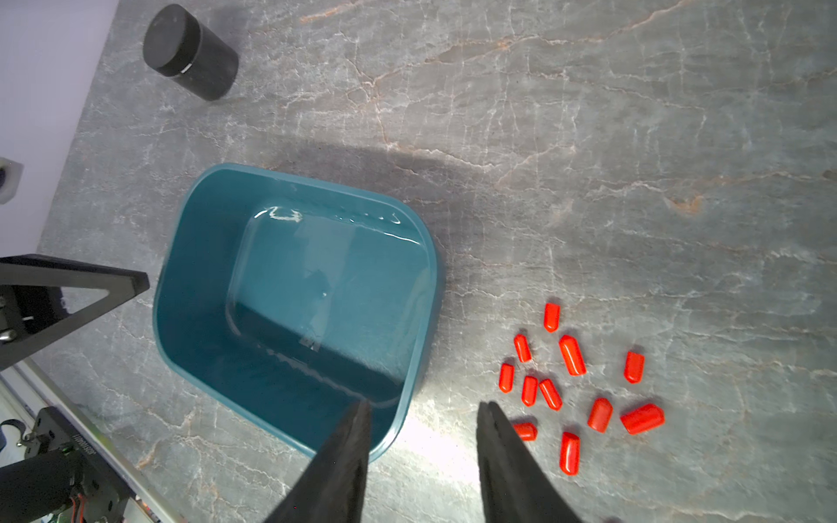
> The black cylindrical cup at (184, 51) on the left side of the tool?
Yes
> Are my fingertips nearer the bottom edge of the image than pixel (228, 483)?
No
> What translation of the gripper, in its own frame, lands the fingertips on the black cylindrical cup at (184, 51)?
Left 23.9 cm, up 12.7 cm, forward 28.3 cm
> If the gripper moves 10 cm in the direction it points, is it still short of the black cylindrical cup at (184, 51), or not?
Yes
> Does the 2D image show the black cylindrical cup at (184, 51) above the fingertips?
Yes
